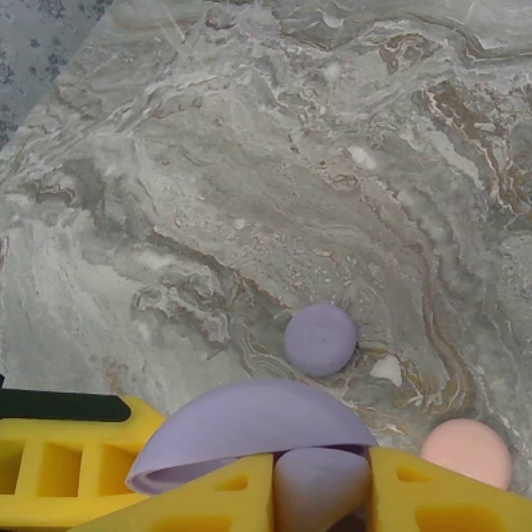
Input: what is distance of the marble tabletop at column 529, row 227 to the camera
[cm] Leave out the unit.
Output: 35.2
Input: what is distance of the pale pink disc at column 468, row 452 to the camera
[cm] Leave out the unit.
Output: 28.5
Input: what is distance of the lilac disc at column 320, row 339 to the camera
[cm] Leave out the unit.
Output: 34.3
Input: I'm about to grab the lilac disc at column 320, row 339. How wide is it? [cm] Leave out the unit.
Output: 4.9
